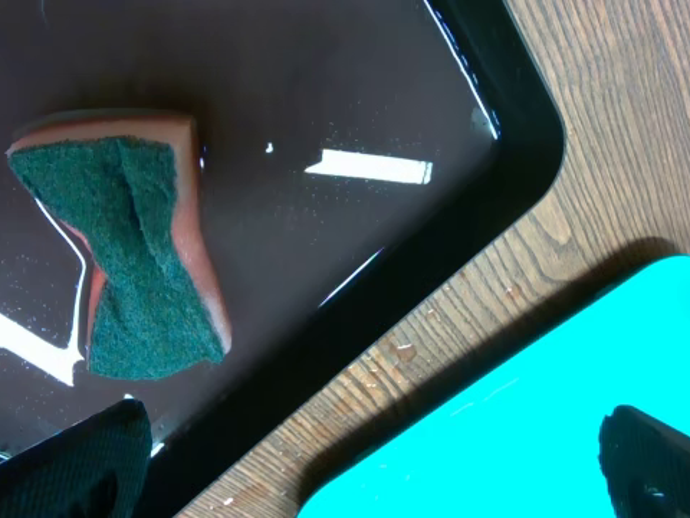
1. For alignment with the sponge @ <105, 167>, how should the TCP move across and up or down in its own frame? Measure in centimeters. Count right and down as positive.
(-8.2, -3.5)
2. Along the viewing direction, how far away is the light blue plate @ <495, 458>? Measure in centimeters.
31.3
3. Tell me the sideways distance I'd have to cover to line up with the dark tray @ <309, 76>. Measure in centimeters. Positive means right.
-2.5
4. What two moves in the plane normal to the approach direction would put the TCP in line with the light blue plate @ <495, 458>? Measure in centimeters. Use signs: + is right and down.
(8.0, 18.5)
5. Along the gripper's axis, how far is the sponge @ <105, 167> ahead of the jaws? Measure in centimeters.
6.8
